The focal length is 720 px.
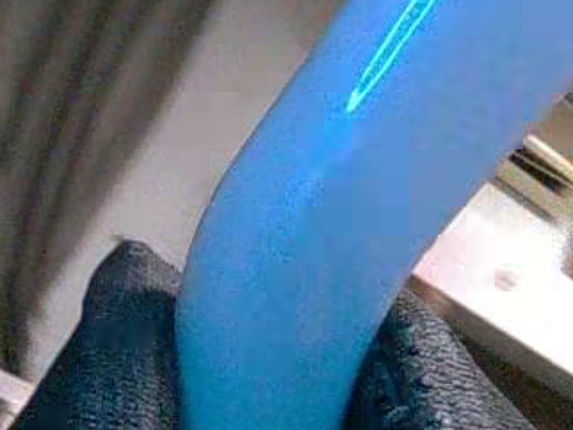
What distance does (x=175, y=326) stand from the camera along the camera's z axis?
7.5cm

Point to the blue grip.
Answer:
(324,251)

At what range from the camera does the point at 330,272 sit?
7.1cm

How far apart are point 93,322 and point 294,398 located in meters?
0.022

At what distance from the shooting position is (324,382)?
72mm

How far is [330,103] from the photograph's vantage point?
0.071 metres

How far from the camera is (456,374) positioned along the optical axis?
0.226 feet

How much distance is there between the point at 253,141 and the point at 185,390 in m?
0.027

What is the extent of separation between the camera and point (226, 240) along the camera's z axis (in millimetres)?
73

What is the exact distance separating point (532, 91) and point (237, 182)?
0.031 m

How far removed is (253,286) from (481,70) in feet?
0.099

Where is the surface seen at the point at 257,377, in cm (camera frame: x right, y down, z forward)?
(-0.3, 1.6, 7.1)

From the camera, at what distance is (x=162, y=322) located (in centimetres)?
7.4

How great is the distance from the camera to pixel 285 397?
7.2 cm

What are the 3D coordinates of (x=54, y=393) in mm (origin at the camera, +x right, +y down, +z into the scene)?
(-21, 16, 63)
